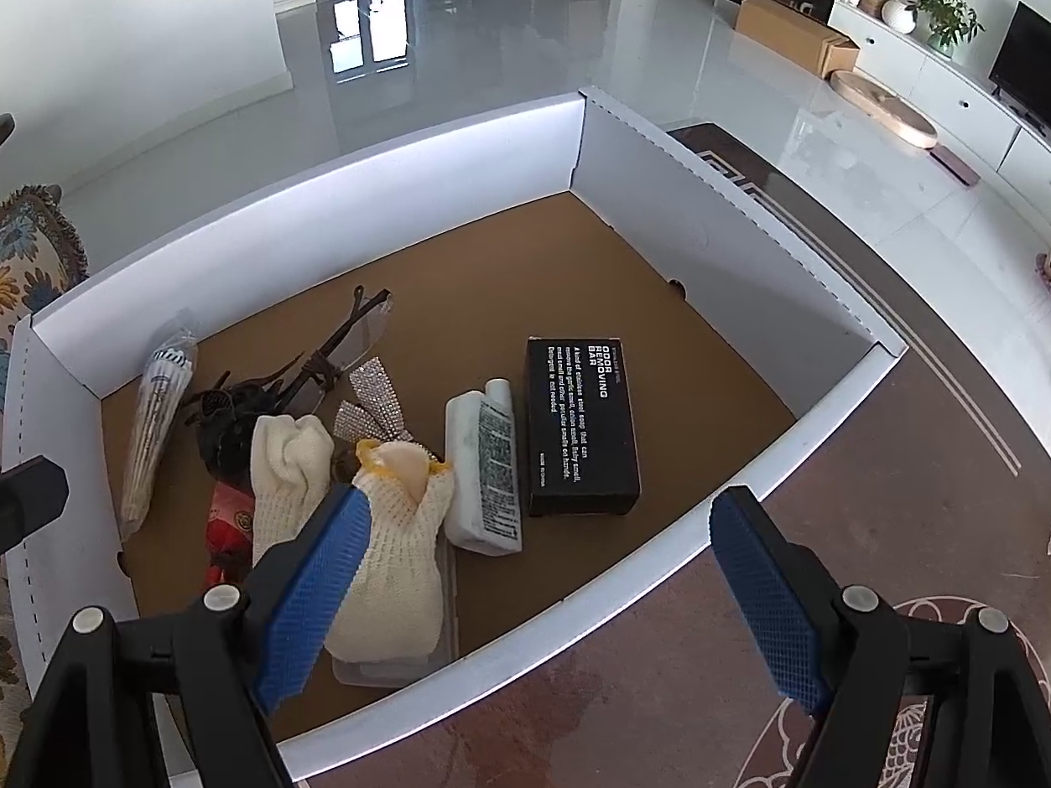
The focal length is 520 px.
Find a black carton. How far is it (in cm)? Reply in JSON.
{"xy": [582, 422], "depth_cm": 27.2}
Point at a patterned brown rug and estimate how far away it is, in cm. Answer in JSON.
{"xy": [694, 698], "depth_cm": 21.5}
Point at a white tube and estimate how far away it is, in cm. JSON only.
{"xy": [485, 473], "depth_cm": 25.1}
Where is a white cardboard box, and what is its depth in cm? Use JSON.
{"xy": [325, 247], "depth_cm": 35.1}
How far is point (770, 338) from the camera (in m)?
0.312
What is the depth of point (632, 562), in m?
0.165
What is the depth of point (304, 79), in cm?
177.0
